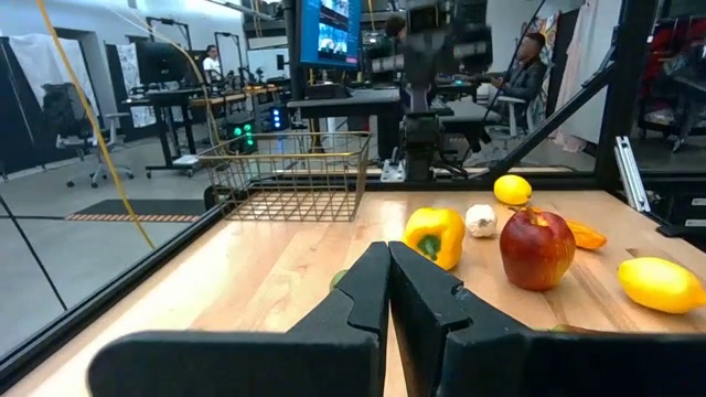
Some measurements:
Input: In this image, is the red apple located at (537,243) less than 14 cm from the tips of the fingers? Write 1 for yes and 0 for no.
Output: 0
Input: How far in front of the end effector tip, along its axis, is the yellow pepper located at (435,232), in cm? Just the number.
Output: 29.2
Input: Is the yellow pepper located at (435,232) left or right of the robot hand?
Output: right
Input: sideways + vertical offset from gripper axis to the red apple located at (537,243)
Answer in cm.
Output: right 17.6, down 10.9
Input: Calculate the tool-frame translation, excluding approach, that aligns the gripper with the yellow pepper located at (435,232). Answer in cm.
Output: right 8.3, down 12.3
